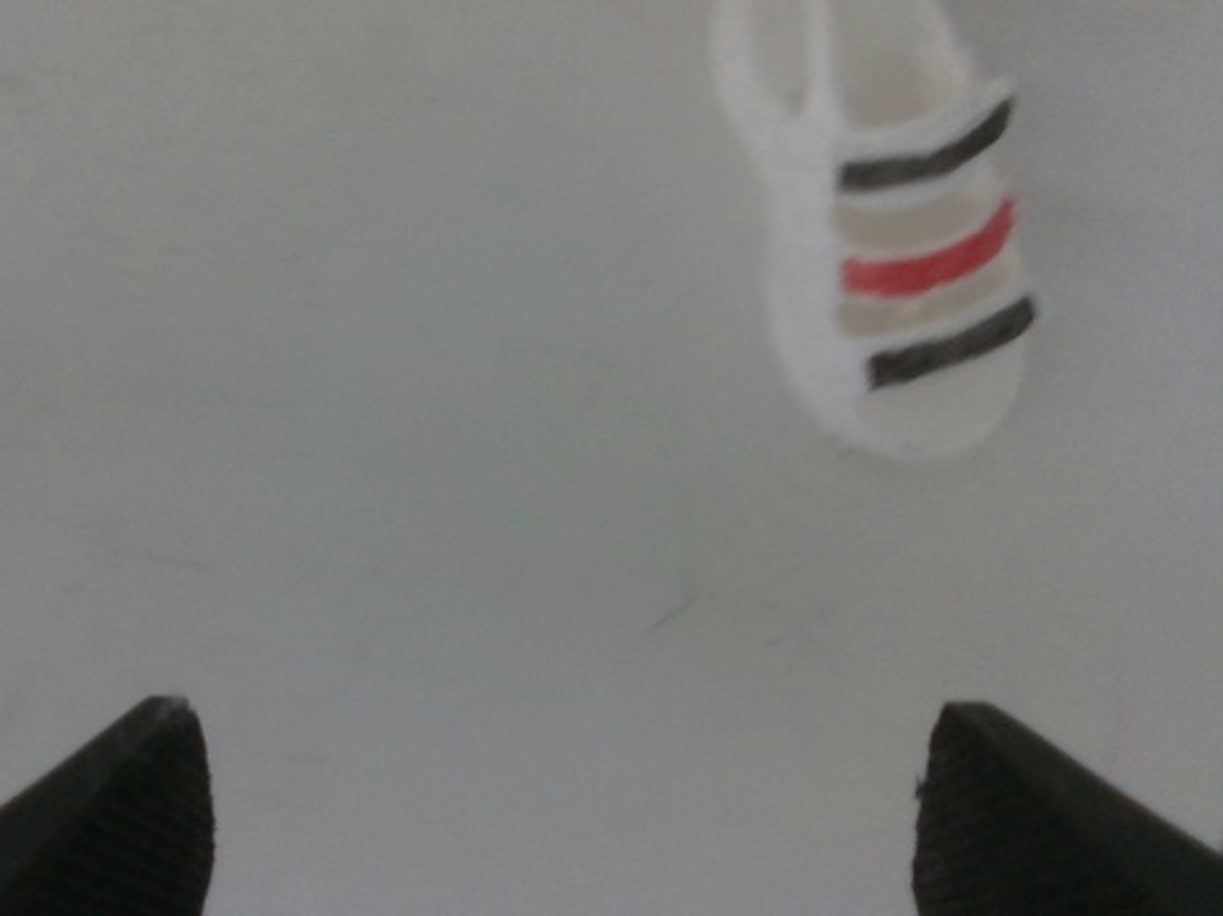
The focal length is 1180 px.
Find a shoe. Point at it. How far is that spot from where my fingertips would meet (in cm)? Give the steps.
Where the fingertips would meet: at (570, 779), depth ≈ 11.9 cm
Shoe: at (930, 355), depth ≈ 26.6 cm
Forward = object depth - fingertip depth = 26.6 - 11.9 = 14.7 cm
Right of the fingertips ≈ 8.9 cm
Down from the fingertips ≈ -5.7 cm
Total distance = sqrt(forward^2 + right^2 + down^2) = sqrt(14.7^2 + 8.9^2 + (-5.7)^2) = 18.1 cm
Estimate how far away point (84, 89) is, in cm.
28.7
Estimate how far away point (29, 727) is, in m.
0.295
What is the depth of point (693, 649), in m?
0.307
